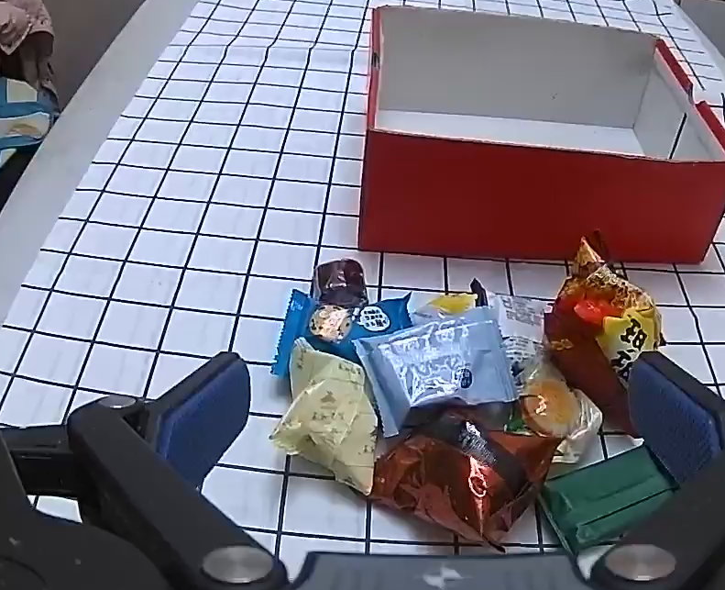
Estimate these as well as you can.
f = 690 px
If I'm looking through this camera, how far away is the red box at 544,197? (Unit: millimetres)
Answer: 463
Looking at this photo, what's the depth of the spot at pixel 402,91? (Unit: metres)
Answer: 0.634
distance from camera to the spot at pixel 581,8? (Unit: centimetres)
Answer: 88.3
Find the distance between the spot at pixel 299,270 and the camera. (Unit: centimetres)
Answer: 49.5
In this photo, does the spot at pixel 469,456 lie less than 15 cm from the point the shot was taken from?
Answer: no
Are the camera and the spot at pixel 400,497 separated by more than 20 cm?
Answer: yes
